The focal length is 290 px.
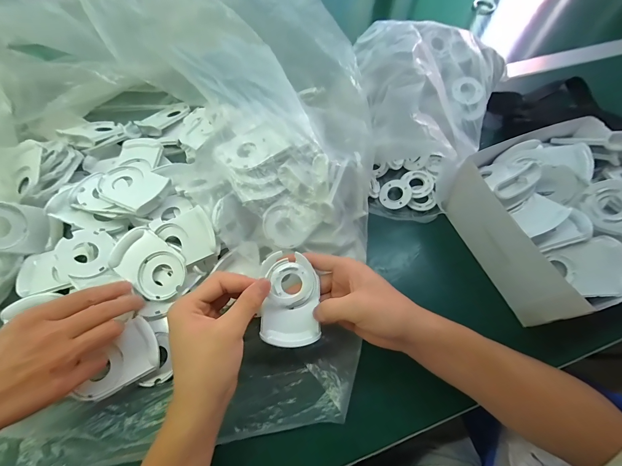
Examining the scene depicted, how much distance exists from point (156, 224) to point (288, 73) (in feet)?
0.997

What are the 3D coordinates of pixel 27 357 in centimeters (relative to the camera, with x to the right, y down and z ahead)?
(-22.0, 9.7, 22.4)

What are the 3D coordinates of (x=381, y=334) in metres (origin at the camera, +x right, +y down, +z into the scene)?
(0.061, 0.087, 0.247)

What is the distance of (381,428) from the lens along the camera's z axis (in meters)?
0.293

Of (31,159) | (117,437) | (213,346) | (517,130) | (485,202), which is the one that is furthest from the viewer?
(517,130)

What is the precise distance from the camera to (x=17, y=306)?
1.006ft

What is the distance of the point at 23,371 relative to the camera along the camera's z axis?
0.221 metres

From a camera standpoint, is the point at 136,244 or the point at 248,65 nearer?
the point at 136,244

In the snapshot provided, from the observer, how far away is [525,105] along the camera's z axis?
49.9 centimetres

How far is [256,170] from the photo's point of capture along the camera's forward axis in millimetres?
322

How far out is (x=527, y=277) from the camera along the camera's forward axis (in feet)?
1.036

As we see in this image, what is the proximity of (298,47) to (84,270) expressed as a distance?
401 millimetres

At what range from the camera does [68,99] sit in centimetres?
42.2

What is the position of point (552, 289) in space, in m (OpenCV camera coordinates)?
(0.246, 0.058, 0.293)

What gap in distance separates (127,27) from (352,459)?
66.8 cm

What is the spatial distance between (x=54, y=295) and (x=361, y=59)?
504mm

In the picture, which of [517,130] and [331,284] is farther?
[517,130]

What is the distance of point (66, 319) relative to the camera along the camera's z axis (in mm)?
242

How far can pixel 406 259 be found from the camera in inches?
14.93

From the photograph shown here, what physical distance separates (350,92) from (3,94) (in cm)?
45.5

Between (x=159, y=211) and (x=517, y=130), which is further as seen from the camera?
(x=517, y=130)

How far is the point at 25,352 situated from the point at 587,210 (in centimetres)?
54.2

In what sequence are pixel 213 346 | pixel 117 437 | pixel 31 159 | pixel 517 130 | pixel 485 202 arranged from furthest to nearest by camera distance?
pixel 517 130, pixel 31 159, pixel 485 202, pixel 117 437, pixel 213 346
